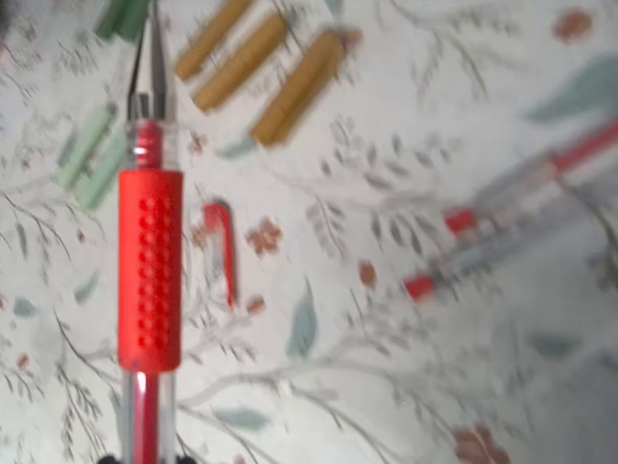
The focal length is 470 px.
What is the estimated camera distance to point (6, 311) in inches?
11.12

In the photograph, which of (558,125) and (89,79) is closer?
(558,125)

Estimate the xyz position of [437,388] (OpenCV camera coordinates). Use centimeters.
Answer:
(3.9, 4.9, 18.3)

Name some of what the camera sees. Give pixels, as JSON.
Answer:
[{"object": "clear pen", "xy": [151, 269]}]

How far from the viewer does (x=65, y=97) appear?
314 millimetres

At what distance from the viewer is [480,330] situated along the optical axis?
18.3cm

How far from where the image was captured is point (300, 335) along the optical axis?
20.4 centimetres

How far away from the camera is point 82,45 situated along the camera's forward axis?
32.2 cm

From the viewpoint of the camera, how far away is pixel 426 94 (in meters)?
0.212

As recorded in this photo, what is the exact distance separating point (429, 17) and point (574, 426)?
0.146 metres

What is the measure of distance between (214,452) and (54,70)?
0.289m

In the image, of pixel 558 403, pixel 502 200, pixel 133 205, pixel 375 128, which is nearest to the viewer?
pixel 133 205

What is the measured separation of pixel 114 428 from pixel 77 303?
7.3 centimetres

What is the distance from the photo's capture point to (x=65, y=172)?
292 mm

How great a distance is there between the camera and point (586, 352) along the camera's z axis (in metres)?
0.173

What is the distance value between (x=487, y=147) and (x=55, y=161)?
0.258m

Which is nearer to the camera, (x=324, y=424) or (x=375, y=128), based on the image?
(x=324, y=424)

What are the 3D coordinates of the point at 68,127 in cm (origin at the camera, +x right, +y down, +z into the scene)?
(-16.9, -7.0, 30.4)
